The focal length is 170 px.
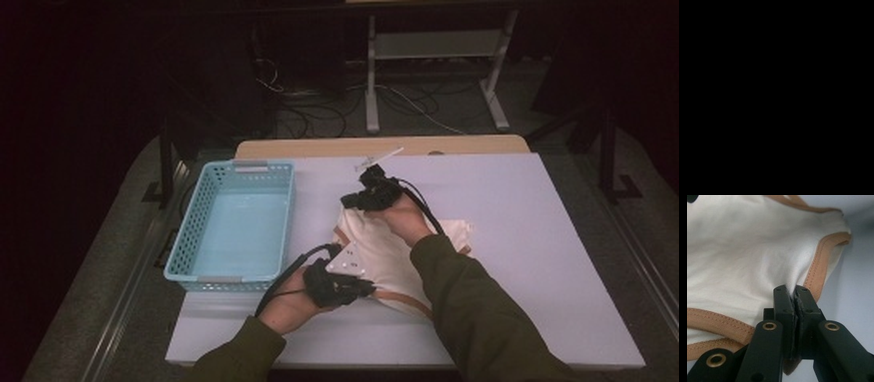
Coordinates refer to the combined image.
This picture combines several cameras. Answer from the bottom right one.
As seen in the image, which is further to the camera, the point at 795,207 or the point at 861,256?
the point at 795,207

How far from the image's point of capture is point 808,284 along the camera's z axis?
13.8cm

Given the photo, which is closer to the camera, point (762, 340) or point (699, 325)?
point (762, 340)

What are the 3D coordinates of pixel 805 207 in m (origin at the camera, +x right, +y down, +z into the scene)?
(0.034, -0.111, 0.231)

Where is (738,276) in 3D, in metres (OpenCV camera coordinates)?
(-0.044, -0.013, 0.177)

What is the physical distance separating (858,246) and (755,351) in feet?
0.627

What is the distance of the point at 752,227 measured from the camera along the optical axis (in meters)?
0.217

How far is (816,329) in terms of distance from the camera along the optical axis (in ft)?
0.243

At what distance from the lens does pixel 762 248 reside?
0.190 metres

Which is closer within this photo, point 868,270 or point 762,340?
point 762,340

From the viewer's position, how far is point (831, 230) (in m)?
0.203

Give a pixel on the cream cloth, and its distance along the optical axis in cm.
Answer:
(706, 265), 18.9 cm

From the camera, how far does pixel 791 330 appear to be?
8.2cm

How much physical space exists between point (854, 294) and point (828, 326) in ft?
0.379

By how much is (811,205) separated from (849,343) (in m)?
0.220

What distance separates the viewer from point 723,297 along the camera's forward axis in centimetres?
16.4

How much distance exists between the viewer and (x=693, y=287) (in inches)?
6.85

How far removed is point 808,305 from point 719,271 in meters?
0.130
